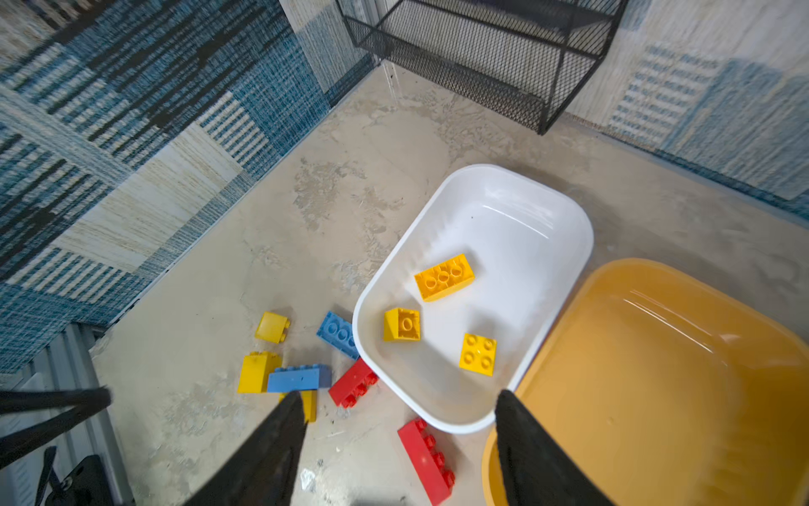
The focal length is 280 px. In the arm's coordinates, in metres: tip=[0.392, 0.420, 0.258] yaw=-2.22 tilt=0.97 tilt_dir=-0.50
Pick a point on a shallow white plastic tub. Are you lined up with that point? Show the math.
Shallow white plastic tub: pixel (525, 236)
Going straight down, the gripper lands at: (445, 413)
Gap right in the picture ≈ 0.106 m
Gap up in the picture ≈ 0.181 m
Picture right, in the arm's axes = (cos(yaw), sin(yaw)) = (cos(-2.22), sin(-2.22)) = (-0.605, -0.797)
Picture up, in the arm's axes = (-sin(yaw), cos(yaw)) = (0.797, -0.605)
Move = gap right × picture right + gap up × picture up = 0.106 × (-0.605, -0.797) + 0.181 × (0.797, -0.605) = (0.080, -0.194) m
Target = tip + move = (0.392, 0.420) + (0.080, -0.194) = (0.472, 0.226) m
Distance to move = √(0.080² + (-0.194)²) = 0.210 m
Lined up (within 0.02 m)? 0.210 ≥ 0.02, so no
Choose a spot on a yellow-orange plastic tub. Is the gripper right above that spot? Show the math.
Yellow-orange plastic tub: pixel (656, 372)
Going straight down, the gripper lands at: (445, 413)
Gap right in the picture ≈ 0.198 m
Gap up in the picture ≈ 0.034 m
Picture right, in the arm's axes = (cos(yaw), sin(yaw)) = (cos(-2.22), sin(-2.22)) = (-0.605, -0.797)
Picture up, in the arm's axes = (-sin(yaw), cos(yaw)) = (0.797, -0.605)
Move = gap right × picture right + gap up × picture up = 0.198 × (-0.605, -0.797) + 0.034 × (0.797, -0.605) = (-0.093, -0.178) m
Target = tip + move = (0.392, 0.420) + (-0.093, -0.178) = (0.299, 0.242) m
Distance to move = √((-0.093)² + (-0.178)²) = 0.201 m
Lined up (within 0.02 m)? 0.201 ≥ 0.02, so no
